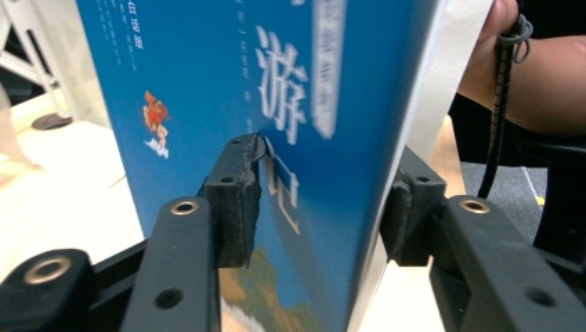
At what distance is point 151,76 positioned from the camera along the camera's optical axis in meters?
0.152

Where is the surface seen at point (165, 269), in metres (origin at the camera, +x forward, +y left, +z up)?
(0.057, 0.024, -0.019)

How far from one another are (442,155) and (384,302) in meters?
0.233

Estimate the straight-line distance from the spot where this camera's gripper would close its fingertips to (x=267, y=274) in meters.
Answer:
0.062

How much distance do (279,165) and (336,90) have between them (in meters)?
0.034

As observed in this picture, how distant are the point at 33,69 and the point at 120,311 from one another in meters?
0.401

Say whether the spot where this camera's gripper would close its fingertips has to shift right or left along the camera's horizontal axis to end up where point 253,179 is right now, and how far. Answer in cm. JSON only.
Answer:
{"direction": "left", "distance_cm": 2.1}

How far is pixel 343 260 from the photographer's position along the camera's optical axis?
3.62 inches

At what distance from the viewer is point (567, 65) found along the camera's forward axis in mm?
313

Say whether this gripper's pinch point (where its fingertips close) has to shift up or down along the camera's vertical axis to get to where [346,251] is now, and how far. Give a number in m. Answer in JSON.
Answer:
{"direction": "down", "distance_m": 0.023}

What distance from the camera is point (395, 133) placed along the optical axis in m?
0.069

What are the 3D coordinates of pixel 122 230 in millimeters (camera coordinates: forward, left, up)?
(260, 149, -56)

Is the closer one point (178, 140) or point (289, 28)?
point (289, 28)

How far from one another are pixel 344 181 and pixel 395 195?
0.048 ft

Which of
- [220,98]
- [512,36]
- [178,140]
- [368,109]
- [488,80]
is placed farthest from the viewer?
[488,80]

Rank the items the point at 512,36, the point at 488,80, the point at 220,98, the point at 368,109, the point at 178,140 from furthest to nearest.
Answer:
the point at 488,80 → the point at 512,36 → the point at 178,140 → the point at 220,98 → the point at 368,109

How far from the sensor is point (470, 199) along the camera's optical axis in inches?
3.01

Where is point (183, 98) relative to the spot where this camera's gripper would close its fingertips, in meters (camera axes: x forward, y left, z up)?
(0.023, 0.059, 0.032)

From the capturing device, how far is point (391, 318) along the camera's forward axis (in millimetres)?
212

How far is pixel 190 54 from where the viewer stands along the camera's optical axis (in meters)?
0.115

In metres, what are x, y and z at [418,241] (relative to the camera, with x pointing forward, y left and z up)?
(0.082, -0.034, -0.021)

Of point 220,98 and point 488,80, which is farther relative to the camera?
point 488,80

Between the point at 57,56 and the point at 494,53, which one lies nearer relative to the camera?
the point at 494,53

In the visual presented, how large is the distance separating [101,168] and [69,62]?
13.1 cm

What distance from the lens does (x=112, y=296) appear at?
2.44 inches

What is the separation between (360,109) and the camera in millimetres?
70

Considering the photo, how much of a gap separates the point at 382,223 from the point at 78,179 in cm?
32.9
